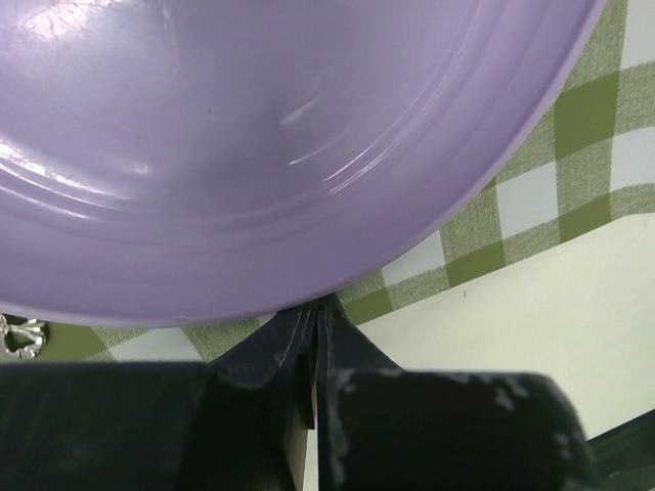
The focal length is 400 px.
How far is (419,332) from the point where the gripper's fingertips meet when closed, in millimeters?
55

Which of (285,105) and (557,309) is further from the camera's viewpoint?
(557,309)

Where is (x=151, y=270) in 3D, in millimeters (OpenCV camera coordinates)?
(-50, 6, 112)

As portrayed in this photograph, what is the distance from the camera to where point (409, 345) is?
0.180 metres

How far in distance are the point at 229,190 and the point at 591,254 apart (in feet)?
0.534

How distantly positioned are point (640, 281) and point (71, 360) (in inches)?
10.12

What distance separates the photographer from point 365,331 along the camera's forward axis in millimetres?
167

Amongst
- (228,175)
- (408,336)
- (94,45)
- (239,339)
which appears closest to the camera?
(94,45)

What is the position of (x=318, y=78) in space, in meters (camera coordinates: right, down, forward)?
(-0.004, -0.048, 0.113)

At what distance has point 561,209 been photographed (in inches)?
6.22

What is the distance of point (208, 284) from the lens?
0.112 meters

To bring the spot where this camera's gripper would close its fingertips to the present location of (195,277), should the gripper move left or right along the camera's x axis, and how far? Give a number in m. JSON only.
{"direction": "left", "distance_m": 0.034}

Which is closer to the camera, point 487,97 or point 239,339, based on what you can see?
point 487,97

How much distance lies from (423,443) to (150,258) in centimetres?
10.3

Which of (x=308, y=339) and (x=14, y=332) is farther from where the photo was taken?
(x=14, y=332)

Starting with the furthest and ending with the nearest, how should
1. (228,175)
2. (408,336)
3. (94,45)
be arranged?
(408,336) > (228,175) > (94,45)

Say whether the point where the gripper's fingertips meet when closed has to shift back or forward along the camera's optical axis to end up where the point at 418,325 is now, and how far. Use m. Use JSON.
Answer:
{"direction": "forward", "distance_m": 0.025}

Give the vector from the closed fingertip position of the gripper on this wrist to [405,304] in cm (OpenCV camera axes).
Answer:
(3.4, 0.6, 1.2)

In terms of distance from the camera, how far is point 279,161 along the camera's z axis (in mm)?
121

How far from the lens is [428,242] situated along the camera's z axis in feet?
0.492

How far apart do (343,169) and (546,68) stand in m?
0.059

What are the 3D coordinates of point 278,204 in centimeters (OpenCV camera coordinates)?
(-1.6, -1.4, 12.4)

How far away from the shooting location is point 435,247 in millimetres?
152

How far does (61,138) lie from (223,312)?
0.063 meters

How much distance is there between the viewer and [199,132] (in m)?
0.113

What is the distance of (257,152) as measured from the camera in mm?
119

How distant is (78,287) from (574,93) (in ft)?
0.541
